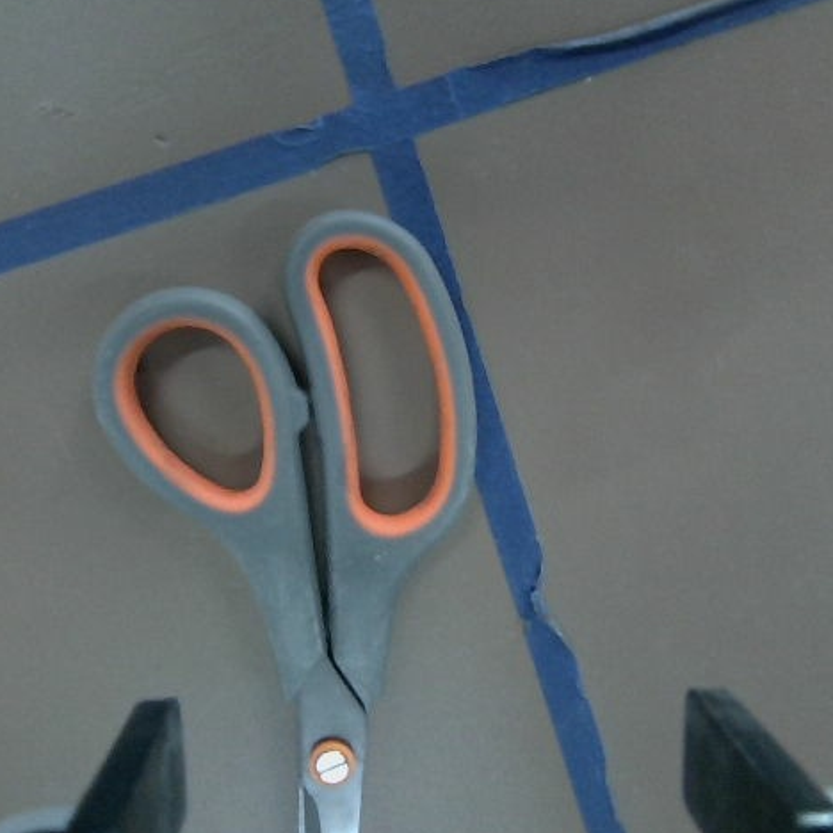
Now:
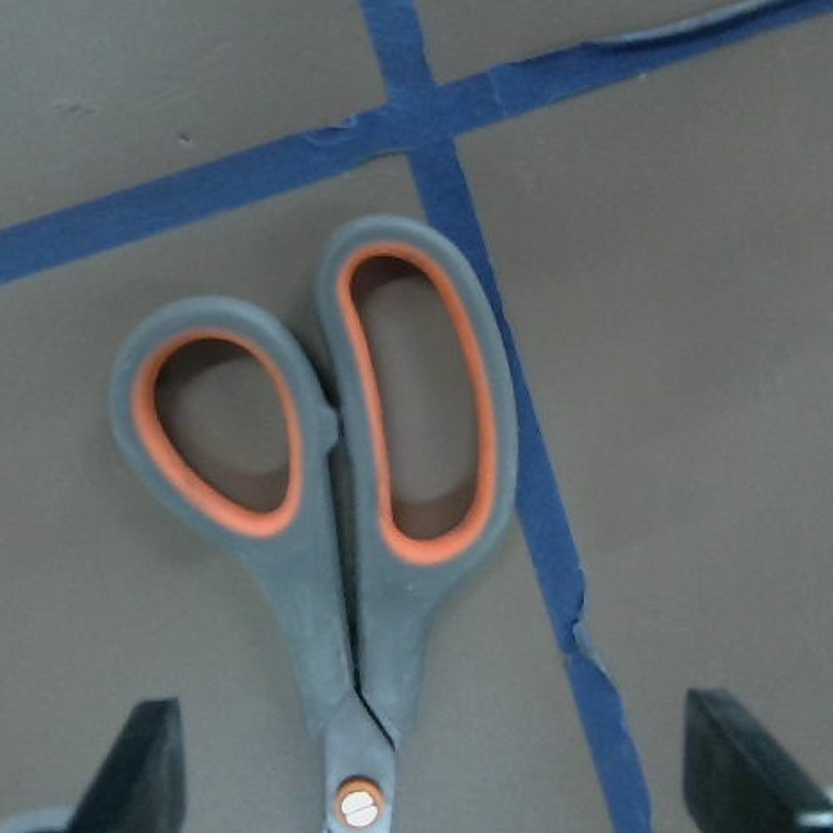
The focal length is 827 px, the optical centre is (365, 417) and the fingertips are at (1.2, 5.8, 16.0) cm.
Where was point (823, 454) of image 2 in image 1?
[764, 431]
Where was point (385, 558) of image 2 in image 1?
[354, 531]
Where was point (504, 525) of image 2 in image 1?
[464, 500]
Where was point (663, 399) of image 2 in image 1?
[612, 381]
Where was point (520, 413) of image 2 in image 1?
[479, 396]
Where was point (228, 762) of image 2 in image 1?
[210, 727]
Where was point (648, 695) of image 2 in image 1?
[603, 659]
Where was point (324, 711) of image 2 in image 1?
[299, 675]
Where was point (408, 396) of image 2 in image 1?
[373, 379]
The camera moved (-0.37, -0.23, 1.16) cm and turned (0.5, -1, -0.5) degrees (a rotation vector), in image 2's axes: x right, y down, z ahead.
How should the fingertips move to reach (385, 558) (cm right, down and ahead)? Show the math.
In image 1: (354, 531)
Lens distortion: small
With the camera's turn undone = (354, 531) rotated by (-0.5, 1, 0.5) degrees = (367, 538)
Shift in y = 538 - 558 = -20 px
Pixels from centre = 538 - 417 = 121 px
Depth = (focal length · move down - pixels from centre · move ahead) / shift = (827 · (-0.23) - 121 · 1.16) / (-20) = (-190.21 - 140.36) / (-20) = -330.57 / (-20) = 16.5 cm
Right of the camera = (x - centre x) · depth / focal length = (385 - 365) · 16.5 / 827 = 0.4 cm
Down from the camera = (y - centre y) · depth / focal length = (558 - 417) · 16.5 / 827 = 2.8 cm
Offset = (right, down, depth) - fingertips = (0.4, 2.8, 16.5) - (1.2, 5.8, 16.0) = (-0.8, -3.0, 0.5) cm
Would closing now pinch that exact spot? no
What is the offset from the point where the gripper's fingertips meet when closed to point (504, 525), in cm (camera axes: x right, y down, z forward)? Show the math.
In image 1: (464, 500)
Lens distortion: small
With the camera's turn undone = (464, 500) rotated by (-0.5, 1, 0.5) degrees = (478, 508)
Shift in x = 478 - 504 = -26 px
Pixels from centre = 478 - 365 = 113 px
Depth = (focal length · move right - pixels from centre · move ahead) / shift = (827 · (-0.37) - 113 · 1.16) / (-26) = (-305.99 - 131.08) / (-26) = -437.07 / (-26) = 16.8 cm
Right of the camera = (x - centre x) · depth / focal length = (504 - 365) · 16.8 / 827 = 2.8 cm
Down from the camera = (y - centre y) · depth / focal length = (525 - 417) · 16.8 / 827 = 2.2 cm
Offset = (right, down, depth) - fingertips = (2.8, 2.2, 16.8) - (1.2, 5.8, 16.0) = (1.6, -3.6, 0.8) cm
Would closing now pinch that exact spot? no
